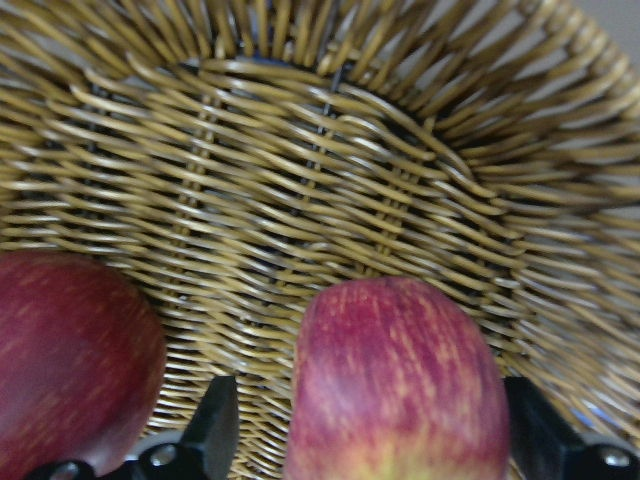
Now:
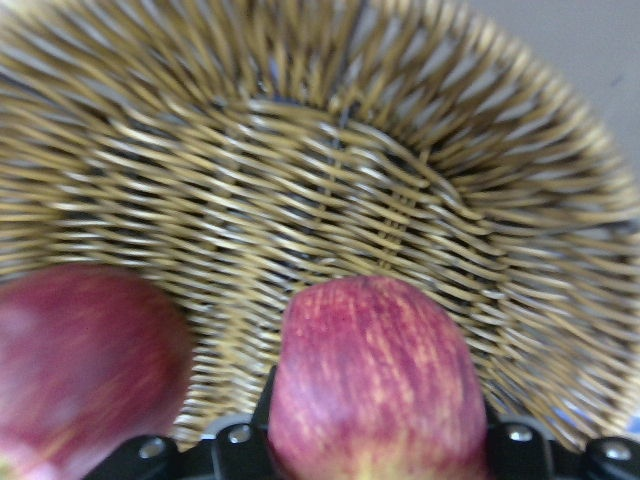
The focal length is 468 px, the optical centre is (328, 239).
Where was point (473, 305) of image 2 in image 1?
[484, 295]
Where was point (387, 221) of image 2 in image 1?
[386, 200]
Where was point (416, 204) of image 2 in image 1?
[419, 180]
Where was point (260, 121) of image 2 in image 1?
[239, 84]
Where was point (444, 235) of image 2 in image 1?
[452, 216]
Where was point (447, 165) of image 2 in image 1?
[455, 134]
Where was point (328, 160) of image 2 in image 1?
[318, 129]
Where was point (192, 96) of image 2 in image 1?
[160, 56]
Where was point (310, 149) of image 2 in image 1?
[297, 117]
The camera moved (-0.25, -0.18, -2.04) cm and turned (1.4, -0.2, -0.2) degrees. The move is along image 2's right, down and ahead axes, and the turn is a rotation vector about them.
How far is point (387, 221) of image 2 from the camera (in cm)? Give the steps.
Same point in image 1: (386, 200)
Lens distortion: small
Corrected for the turn = (386, 200) rotated by (-1.4, 0.2, 0.2) degrees = (388, 212)
Shift in y = 212 - 221 = -9 px, too small to triangulate
Depth ~ 16.9 cm
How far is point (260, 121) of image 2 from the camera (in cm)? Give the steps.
Same point in image 1: (239, 84)
Lens distortion: small
Corrected for the turn = (239, 84) rotated by (-1.4, 0.2, 0.2) degrees = (242, 96)
Shift in y = 96 - 121 = -25 px
Pixels from centre = 96 - 239 = -143 px
Depth = (focal length * move down - pixels from centre * move ahead) / shift = (468 * (-0.18) - (-143) * (-2.04)) / (-25) = (-84.24 - 291.72) / (-25) = -375.96 / (-25) = 15.0 cm
